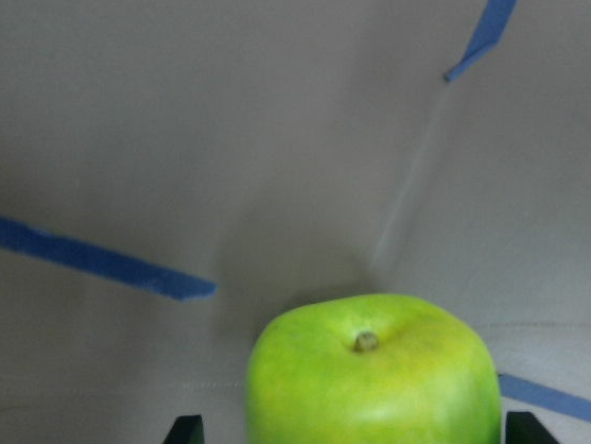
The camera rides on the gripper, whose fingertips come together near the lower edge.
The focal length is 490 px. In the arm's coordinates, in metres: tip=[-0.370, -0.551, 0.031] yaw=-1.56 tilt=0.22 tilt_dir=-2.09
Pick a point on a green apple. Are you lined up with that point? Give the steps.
Green apple: pixel (375, 398)
Where the gripper would land: (350, 424)
Error right in the image ≈ 0.000 m
Error up in the image ≈ 0.023 m
Image right, in the arm's axes = (cos(yaw), sin(yaw)) = (cos(-1.56), sin(-1.56)) = (0.011, -1.000)
Image up, in the arm's axes = (-sin(yaw), cos(yaw)) = (1.000, 0.011)
Move = error right · image right + error up · image up = 0.000 · (0.011, -1.000) + 0.023 · (1.000, 0.011) = (0.023, 0.000) m
Goal = tip + move = (-0.370, -0.551) + (0.023, 0.000) = (-0.347, -0.551) m
Length of the move = √(0.023² + 0.000²) = 0.023 m
Lined up (within 0.02 m)? 0.023 ≥ 0.02, so no
